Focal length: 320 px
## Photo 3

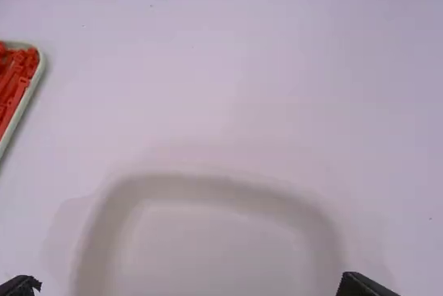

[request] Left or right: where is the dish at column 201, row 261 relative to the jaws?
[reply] Right.
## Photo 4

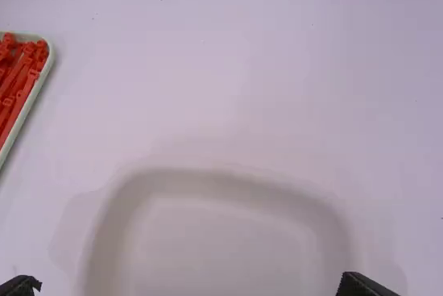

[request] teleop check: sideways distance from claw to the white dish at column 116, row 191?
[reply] 0.057 meters to the left.
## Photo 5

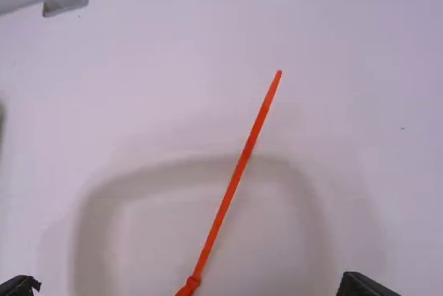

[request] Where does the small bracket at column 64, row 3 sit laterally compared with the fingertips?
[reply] 0.158 meters to the left.
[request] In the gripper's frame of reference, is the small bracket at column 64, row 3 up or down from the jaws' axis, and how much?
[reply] 0.096 meters up.
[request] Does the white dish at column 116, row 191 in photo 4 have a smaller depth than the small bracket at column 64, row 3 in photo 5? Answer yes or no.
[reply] Yes.
